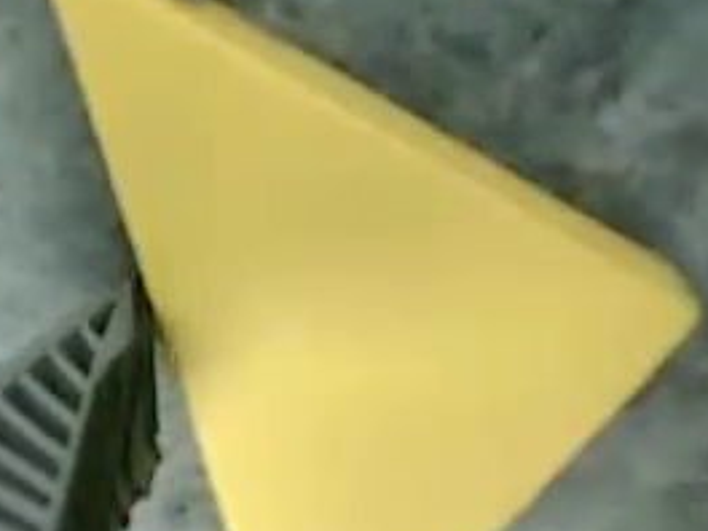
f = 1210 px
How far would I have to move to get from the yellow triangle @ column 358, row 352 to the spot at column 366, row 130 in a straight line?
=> 22 millimetres
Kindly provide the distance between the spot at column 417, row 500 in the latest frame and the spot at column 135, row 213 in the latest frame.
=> 42 millimetres
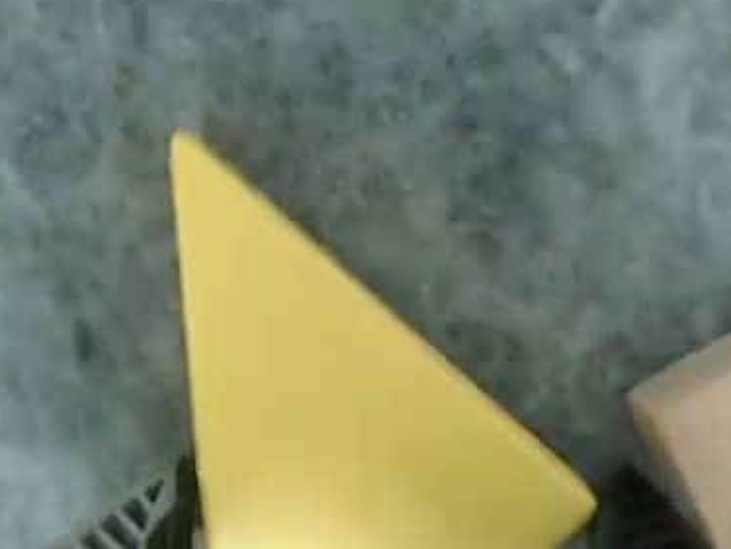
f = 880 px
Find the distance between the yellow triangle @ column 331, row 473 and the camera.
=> 110 millimetres
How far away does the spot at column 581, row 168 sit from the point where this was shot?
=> 120 millimetres
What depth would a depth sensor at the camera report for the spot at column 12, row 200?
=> 118 millimetres
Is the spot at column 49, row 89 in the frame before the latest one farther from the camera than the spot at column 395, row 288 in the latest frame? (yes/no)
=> no
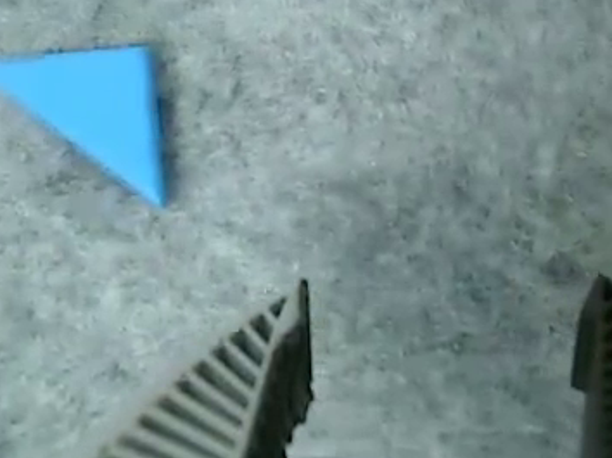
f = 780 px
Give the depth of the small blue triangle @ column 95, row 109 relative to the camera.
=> 158 millimetres
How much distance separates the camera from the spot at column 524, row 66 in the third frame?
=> 158 millimetres
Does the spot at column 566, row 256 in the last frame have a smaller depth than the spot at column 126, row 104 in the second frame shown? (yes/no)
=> no
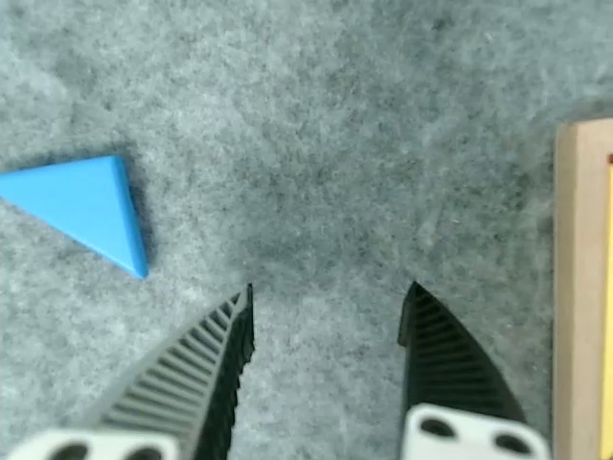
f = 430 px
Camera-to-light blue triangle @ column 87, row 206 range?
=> 112 millimetres
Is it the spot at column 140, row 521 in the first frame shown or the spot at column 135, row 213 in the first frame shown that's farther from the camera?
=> the spot at column 140, row 521 in the first frame shown
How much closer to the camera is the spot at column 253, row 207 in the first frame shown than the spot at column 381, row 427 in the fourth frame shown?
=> 28 millimetres
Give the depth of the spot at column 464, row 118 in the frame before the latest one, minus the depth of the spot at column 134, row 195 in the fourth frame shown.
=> 41 millimetres
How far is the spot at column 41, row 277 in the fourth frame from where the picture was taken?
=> 122 millimetres
